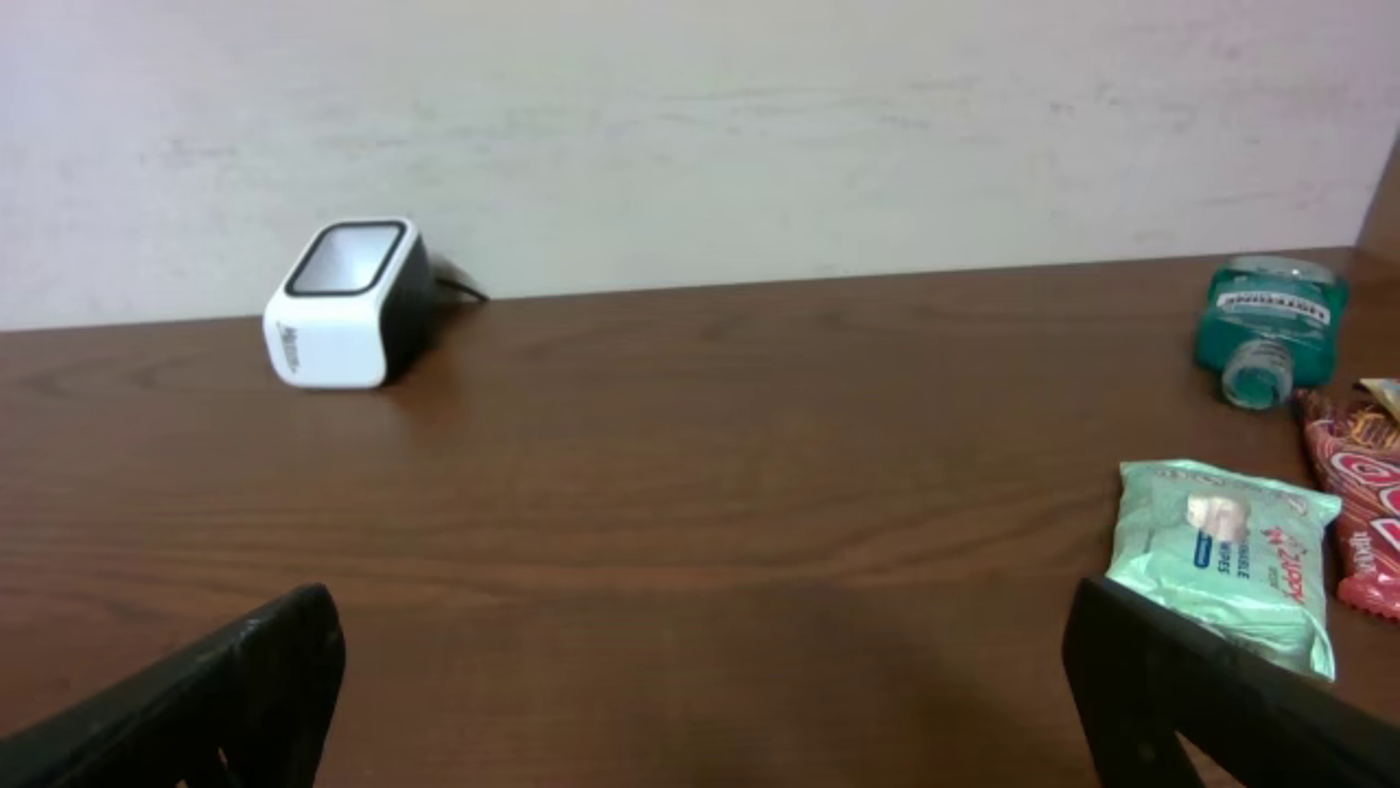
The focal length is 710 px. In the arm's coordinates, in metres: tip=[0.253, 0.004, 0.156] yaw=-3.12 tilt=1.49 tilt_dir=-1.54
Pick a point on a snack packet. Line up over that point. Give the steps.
Snack packet: at (1348, 430)
Going straight down, the gripper lands: below the picture
Offset right in the picture ≈ 0.326 m
Offset up in the picture ≈ 0.247 m
Picture right, in the arm's axes = (cos(yaw), sin(yaw)) = (cos(-3.12), sin(-3.12)) = (-1.000, -0.022)
Picture up, in the arm's axes = (-sin(yaw), cos(yaw)) = (0.022, -1.000)
Move = offset right × picture right + offset up × picture up = 0.326 × (-1.000, -0.022) + 0.247 × (0.022, -1.000) = (-0.321, -0.254) m
New position = tip + move = (0.253, 0.004) + (-0.321, -0.254) = (-0.068, -0.250) m
Distance to move = √((-0.321)² + (-0.254)²) = 0.409 m
Lined up already (within 0.02 m)? 0.409 ≥ 0.02, so no
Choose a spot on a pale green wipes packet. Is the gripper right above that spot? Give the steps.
Pale green wipes packet: at (1217, 537)
Going straight down, the gripper lands: below the picture
Offset right in the picture ≈ 0.197 m
Offset up in the picture ≈ 0.154 m
Picture right, in the arm's axes = (cos(yaw), sin(yaw)) = (cos(-3.12), sin(-3.12)) = (-1.000, -0.022)
Picture up, in the arm's axes = (-sin(yaw), cos(yaw)) = (0.022, -1.000)
Move = offset right × picture right + offset up × picture up = 0.197 × (-1.000, -0.022) + 0.154 × (0.022, -1.000) = (-0.194, -0.158) m
New position = tip + move = (0.253, 0.004) + (-0.194, -0.158) = (0.059, -0.154) m
Distance to move = √((-0.194)² + (-0.158)²) = 0.250 m
Lined up (within 0.02 m)? 0.250 ≥ 0.02, so no
